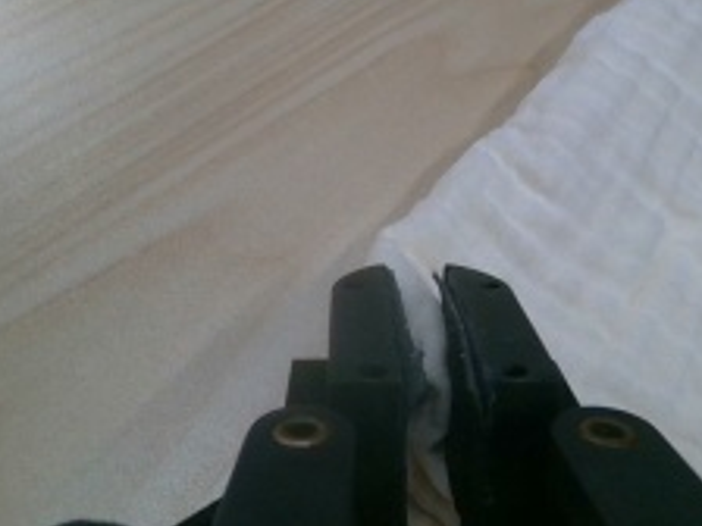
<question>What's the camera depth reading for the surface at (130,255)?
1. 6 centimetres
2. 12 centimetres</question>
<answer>2</answer>
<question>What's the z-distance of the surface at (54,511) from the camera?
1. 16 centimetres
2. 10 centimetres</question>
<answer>2</answer>
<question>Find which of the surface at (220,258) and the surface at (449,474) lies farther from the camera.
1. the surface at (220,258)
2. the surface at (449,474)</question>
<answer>1</answer>
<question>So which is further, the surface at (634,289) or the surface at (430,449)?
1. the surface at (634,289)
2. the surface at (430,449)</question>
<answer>1</answer>
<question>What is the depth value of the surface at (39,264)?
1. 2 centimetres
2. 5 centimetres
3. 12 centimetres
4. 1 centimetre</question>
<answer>3</answer>
